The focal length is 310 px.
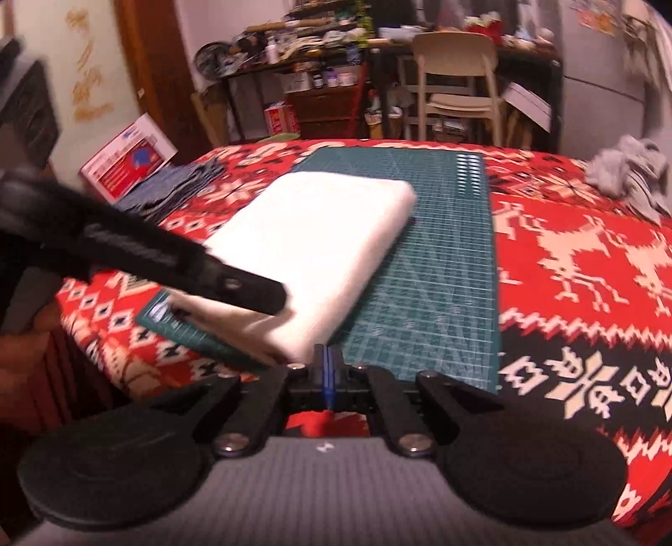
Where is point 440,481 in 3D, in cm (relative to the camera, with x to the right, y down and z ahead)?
(2.1, 3.7, 4.4)

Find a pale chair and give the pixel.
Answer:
(457,75)

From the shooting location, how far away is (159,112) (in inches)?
60.16

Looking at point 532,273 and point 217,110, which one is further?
point 217,110

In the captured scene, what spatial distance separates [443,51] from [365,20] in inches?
32.10

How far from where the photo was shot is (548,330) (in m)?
0.178

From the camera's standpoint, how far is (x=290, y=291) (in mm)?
197

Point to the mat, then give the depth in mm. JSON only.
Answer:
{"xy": [444, 273], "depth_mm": 241}

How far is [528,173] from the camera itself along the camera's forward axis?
0.375 m

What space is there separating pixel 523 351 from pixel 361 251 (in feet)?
0.440

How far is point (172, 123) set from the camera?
2141mm

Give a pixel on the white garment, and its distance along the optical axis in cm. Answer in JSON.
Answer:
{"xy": [318, 234], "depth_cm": 23.9}

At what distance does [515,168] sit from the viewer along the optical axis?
393 mm

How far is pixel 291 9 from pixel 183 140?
1.396 m

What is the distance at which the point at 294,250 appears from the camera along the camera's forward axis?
22.9 centimetres

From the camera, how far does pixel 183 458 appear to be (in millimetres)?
48

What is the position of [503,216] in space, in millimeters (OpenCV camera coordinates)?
(195, -63, 294)

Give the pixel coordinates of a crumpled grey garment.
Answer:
(630, 172)

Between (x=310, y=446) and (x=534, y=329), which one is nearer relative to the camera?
(x=310, y=446)

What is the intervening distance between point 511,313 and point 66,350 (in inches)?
18.06

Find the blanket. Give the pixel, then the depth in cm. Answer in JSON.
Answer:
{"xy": [579, 261], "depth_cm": 22.0}

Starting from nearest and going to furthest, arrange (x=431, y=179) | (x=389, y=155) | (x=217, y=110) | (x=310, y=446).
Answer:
(x=310, y=446)
(x=431, y=179)
(x=389, y=155)
(x=217, y=110)
